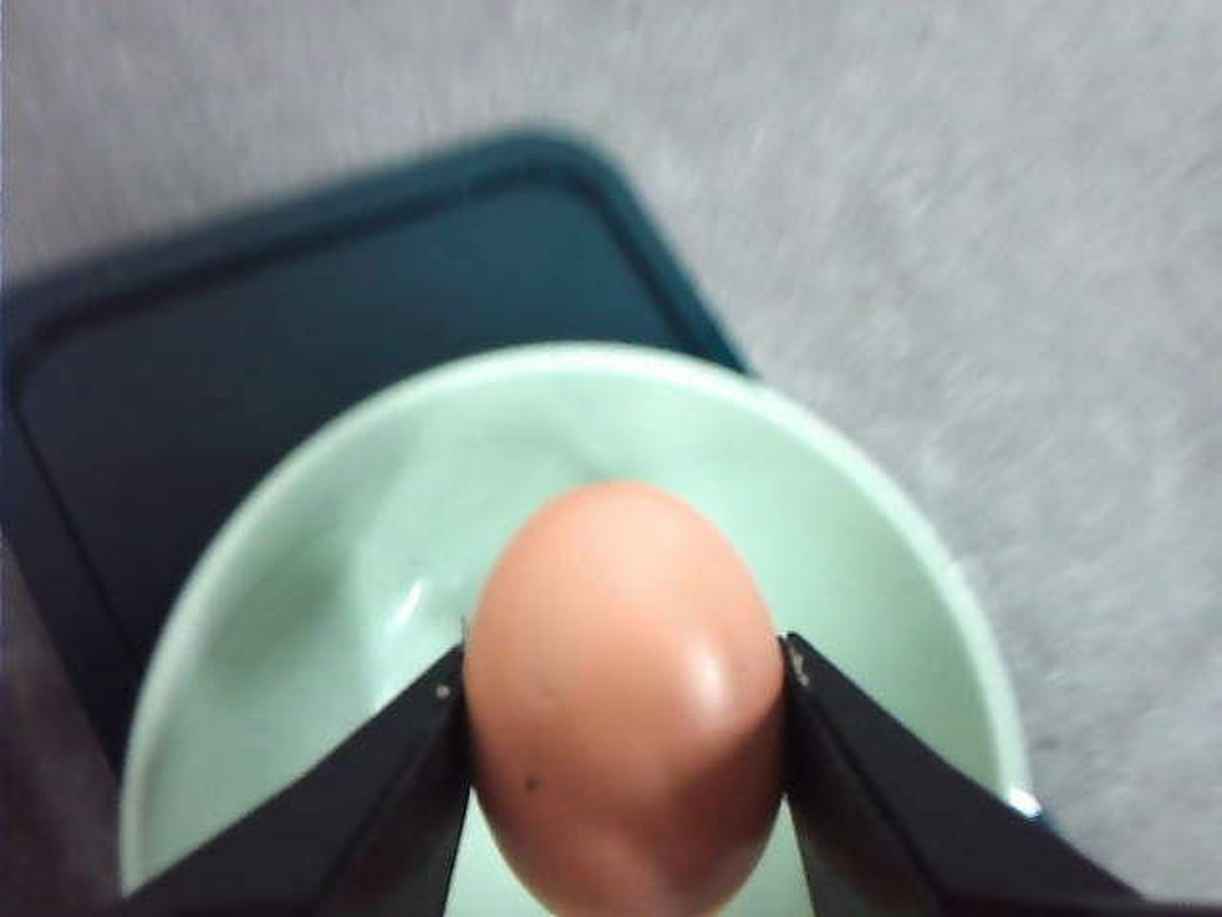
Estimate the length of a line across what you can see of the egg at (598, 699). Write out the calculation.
True size ≈ 3.9 cm
Endpoints: (466, 699), (781, 699)
Apparent size = 781 − 466 = 315 px
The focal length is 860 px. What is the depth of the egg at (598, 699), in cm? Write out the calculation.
Depth = focal length × true size ÷ apparent size = 860 × 3.9 ÷ 315 = 10.6 cm
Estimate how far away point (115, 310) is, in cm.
19.4
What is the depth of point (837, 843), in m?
0.09
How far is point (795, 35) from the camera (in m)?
0.29
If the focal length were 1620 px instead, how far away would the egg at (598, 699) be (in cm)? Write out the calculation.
Depth = focal length × true size ÷ apparent size = 1620 × 3.9 ÷ 315 = 20.1 cm
